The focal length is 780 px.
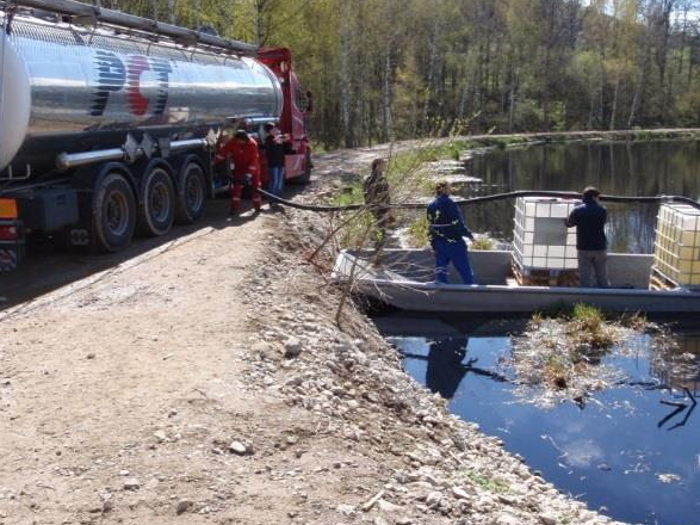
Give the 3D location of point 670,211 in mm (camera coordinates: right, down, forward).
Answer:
(4952, -783, 11980)

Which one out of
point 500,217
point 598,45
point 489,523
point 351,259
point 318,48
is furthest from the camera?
point 598,45

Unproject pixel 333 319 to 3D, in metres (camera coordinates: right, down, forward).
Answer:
(-0.20, 0.67, 9.19)

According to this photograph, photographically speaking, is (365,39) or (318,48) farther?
(365,39)

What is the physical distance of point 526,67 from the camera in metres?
67.4

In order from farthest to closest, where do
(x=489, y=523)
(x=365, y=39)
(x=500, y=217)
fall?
(x=365, y=39), (x=500, y=217), (x=489, y=523)

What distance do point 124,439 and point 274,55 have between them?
14.4 m

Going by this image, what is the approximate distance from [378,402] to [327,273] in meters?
4.99

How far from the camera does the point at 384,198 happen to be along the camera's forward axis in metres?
11.5

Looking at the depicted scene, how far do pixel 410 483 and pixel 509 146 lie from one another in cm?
5005

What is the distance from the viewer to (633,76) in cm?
6877

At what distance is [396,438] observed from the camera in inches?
238

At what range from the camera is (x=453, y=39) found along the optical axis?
63.7 meters

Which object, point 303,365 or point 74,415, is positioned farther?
point 303,365

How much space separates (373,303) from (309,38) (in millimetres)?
23571

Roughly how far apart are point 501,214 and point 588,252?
38.1 feet

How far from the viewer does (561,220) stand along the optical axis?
12.2m

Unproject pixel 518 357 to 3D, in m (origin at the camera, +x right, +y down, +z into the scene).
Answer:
(2.31, 1.30, 10.72)

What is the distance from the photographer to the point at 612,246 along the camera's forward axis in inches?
723

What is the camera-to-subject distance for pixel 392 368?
29.3 ft

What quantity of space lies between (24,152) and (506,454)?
6315 mm

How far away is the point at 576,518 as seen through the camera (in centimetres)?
587
